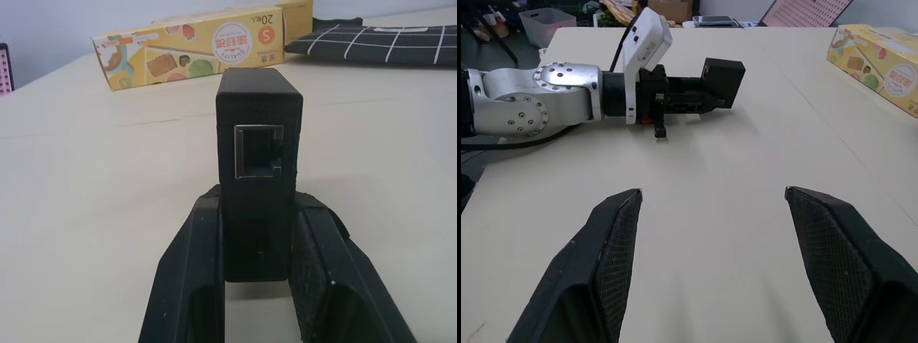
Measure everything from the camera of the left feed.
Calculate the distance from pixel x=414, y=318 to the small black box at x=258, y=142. My estimate is 7.0 centimeters.
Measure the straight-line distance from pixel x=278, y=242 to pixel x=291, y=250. About 0.5 centimeters, straight-line.
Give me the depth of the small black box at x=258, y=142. Somewhere near 7.2 centimeters.
